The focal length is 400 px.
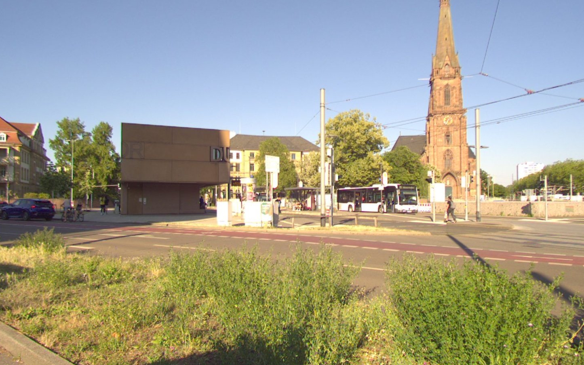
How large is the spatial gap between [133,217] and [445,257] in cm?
3013

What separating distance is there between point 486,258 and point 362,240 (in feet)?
16.4

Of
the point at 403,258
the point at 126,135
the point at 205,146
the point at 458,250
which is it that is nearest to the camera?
the point at 403,258

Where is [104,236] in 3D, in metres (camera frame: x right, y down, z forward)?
(-8.12, 2.26, 17.46)

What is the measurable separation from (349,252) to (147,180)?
26191 mm

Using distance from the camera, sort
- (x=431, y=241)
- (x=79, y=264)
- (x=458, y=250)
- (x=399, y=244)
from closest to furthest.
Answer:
(x=79, y=264) < (x=458, y=250) < (x=399, y=244) < (x=431, y=241)

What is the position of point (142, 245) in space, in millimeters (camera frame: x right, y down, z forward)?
(-5086, 2066, 13697)

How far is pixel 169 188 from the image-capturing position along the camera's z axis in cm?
3793

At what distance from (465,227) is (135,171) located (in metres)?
25.5

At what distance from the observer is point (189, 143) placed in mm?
35381

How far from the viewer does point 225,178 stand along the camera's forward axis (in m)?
36.5

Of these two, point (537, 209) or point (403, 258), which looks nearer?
point (403, 258)

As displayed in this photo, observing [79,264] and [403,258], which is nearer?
[79,264]

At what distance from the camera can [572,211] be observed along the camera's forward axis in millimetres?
37036

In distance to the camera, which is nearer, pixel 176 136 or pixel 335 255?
pixel 335 255

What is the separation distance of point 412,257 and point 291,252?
3.36 meters

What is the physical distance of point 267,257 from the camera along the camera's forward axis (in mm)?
10790

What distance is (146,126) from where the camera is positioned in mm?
34083

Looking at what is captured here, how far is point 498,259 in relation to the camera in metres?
10.1

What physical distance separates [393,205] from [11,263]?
119 ft

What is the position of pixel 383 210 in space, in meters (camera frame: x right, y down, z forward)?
(8.97, 2.70, 39.56)

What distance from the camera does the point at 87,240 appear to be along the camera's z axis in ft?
51.4

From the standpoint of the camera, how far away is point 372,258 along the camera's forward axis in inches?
408
